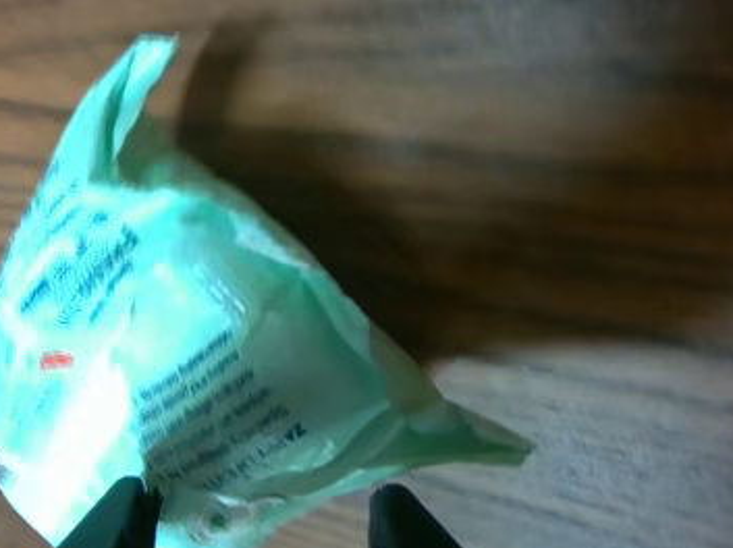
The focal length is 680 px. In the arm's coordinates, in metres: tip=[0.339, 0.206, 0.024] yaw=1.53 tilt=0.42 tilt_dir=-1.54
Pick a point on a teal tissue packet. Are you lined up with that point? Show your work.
Teal tissue packet: at (177, 362)
Spot straight below the gripper: (279, 515)
Offset right in the picture ≈ -0.014 m
Offset up in the picture ≈ 0.023 m
Picture right, in the arm's axes = (cos(yaw), sin(yaw)) = (cos(1.53), sin(1.53)) = (0.041, 0.999)
Picture up, in the arm's axes = (-sin(yaw), cos(yaw)) = (-0.999, 0.041)
Move = offset right × picture right + offset up × picture up = -0.014 × (0.041, 0.999) + 0.023 × (-0.999, 0.041) = (-0.024, -0.013) m
Target = tip + move = (0.339, 0.206) + (-0.024, -0.013) = (0.315, 0.193) m
Distance to move = √((-0.024)² + (-0.013)²) = 0.027 m
Lined up (within 0.02 m)? 0.027 ≥ 0.02, so no
